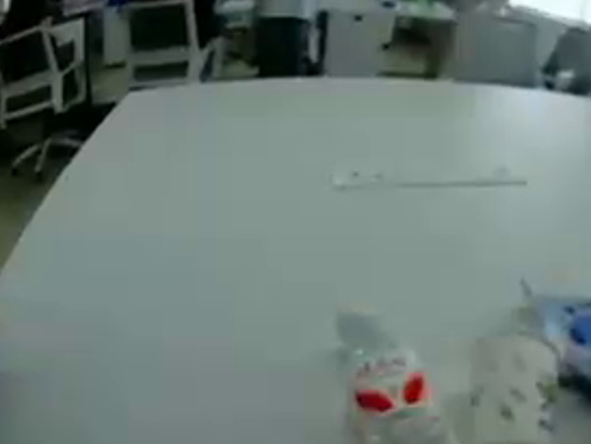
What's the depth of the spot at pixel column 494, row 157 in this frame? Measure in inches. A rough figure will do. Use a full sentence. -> In this image, the depth of the spot at pixel column 494, row 157 is roughly 28 in.
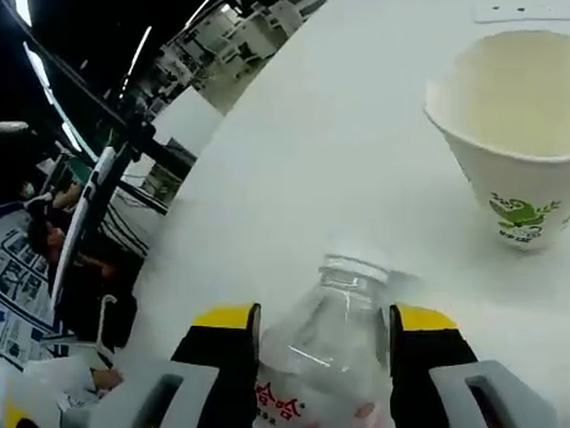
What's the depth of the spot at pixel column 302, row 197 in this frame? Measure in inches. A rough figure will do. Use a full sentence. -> In this image, the depth of the spot at pixel column 302, row 197 is roughly 8 in.
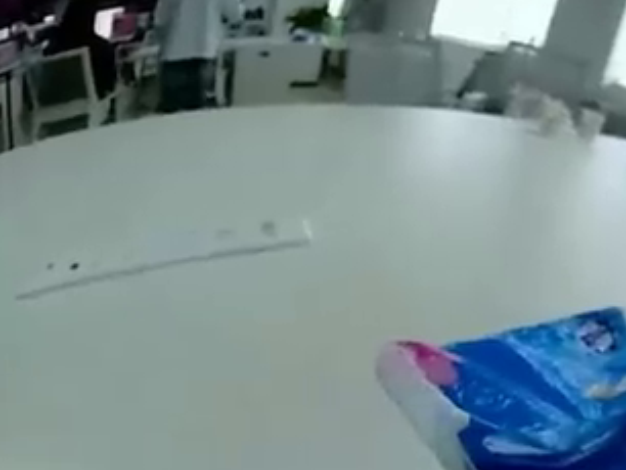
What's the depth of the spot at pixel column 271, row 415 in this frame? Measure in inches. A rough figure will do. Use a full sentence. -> In this image, the depth of the spot at pixel column 271, row 415 is roughly 9 in.
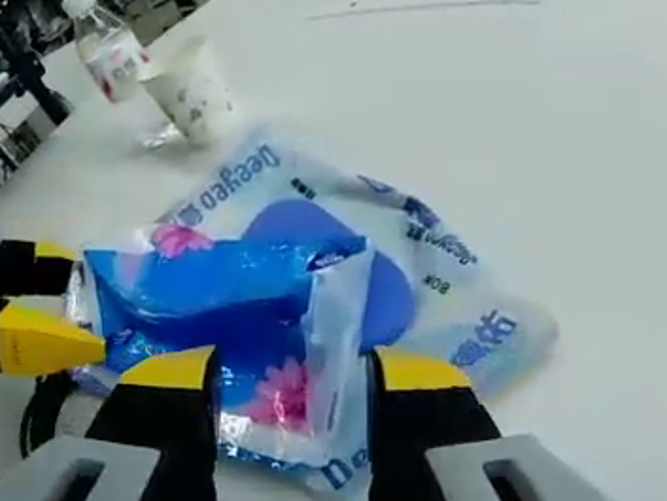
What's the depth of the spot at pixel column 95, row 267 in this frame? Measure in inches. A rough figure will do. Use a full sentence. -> In this image, the depth of the spot at pixel column 95, row 267 is roughly 7 in.
